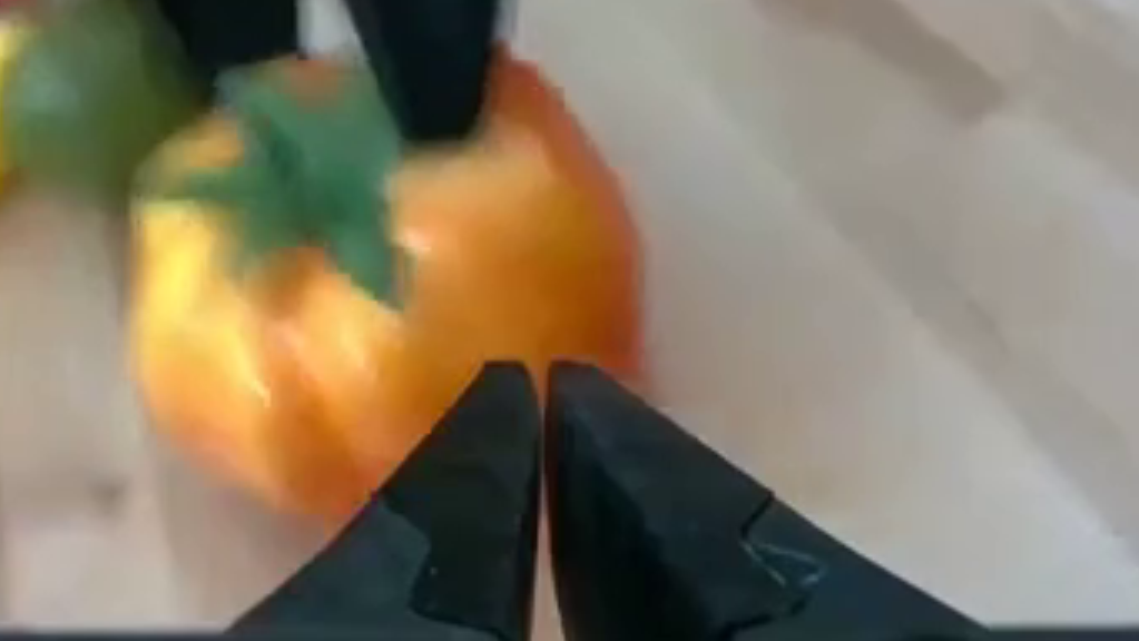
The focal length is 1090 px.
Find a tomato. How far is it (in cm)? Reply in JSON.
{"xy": [359, 268], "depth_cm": 14.0}
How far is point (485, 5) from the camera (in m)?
0.14
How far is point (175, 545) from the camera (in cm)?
19.5
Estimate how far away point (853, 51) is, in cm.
22.1
